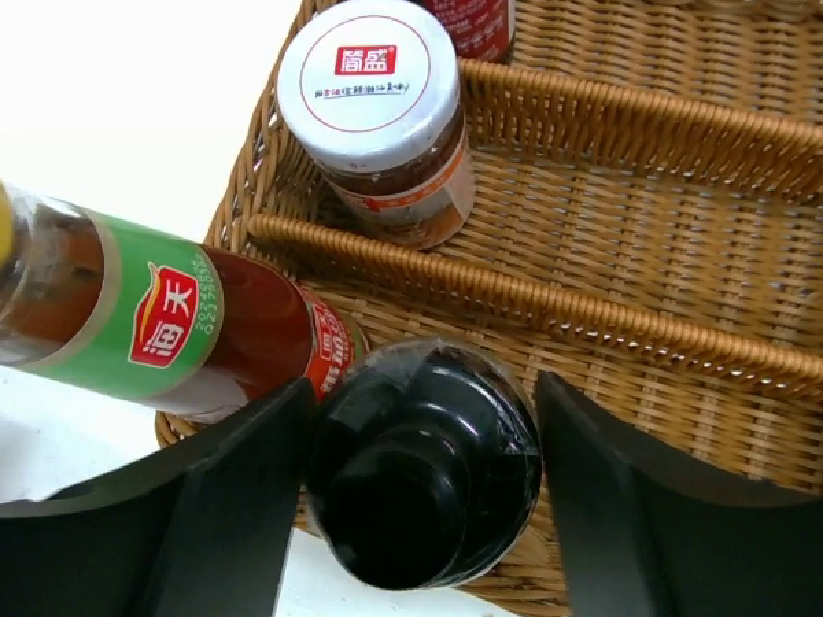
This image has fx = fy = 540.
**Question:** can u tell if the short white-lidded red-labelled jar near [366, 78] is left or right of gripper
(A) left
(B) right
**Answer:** (A)

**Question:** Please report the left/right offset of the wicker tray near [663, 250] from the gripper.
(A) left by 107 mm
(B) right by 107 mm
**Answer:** (B)

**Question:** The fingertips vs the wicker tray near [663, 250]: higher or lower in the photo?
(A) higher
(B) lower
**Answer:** (B)

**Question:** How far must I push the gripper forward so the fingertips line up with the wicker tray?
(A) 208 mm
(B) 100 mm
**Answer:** (B)

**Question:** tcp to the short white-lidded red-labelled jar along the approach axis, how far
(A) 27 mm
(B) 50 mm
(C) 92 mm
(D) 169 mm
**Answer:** (C)

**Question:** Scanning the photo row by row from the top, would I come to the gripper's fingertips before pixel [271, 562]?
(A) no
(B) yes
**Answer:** (B)

